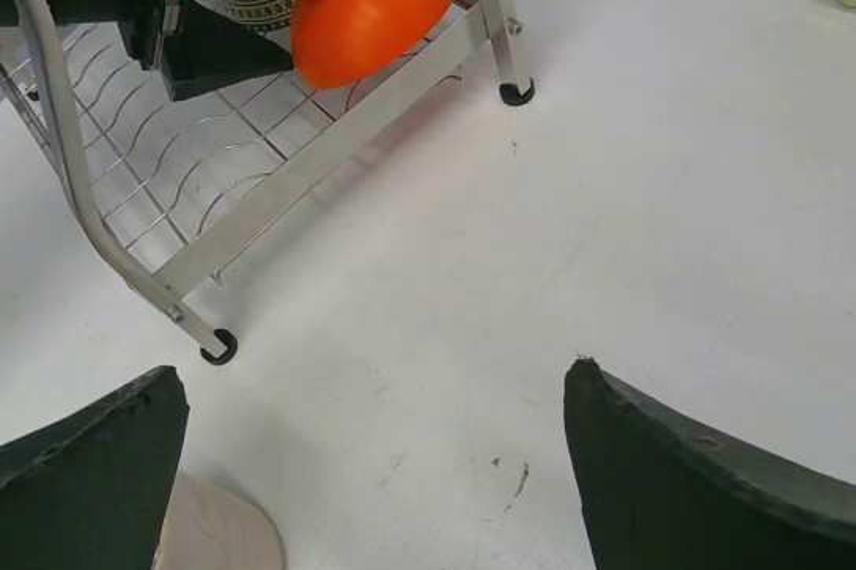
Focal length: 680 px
In the left-right direction, the dish rack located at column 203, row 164 is displaced from the claw by 4.6 inches to the left.
Measured from the fingertips, the orange bowl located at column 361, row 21 is 11.6 inches away.
The remaining forward travel before the fingers are even with the dish rack is 10.9 inches.
